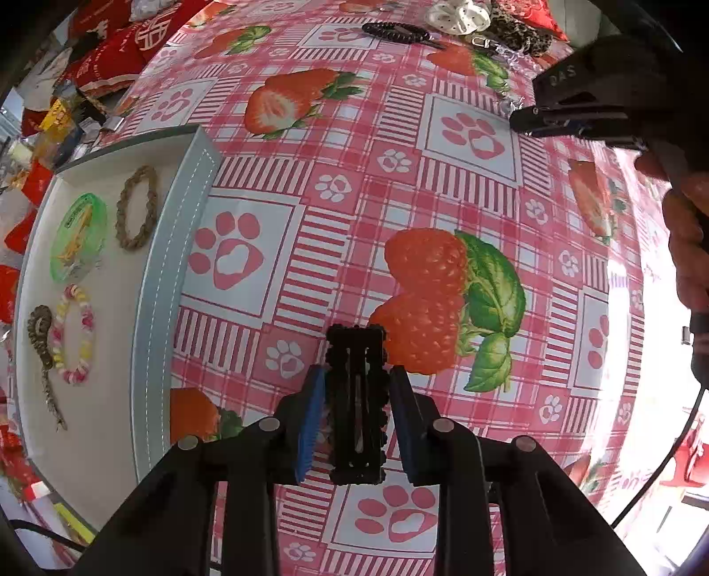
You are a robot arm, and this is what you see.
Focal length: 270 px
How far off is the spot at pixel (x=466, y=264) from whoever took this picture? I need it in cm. That's 13.7cm.
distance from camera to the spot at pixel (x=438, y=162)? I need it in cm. Roughly 14.6cm from the viewpoint.
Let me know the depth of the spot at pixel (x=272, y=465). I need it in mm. Around 65mm.
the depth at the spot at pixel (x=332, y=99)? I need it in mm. It's roughly 152mm from the lens.
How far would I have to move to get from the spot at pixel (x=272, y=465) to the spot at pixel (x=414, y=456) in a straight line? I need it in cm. About 4.1cm, straight-line.
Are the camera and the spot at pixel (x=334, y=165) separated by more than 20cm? no
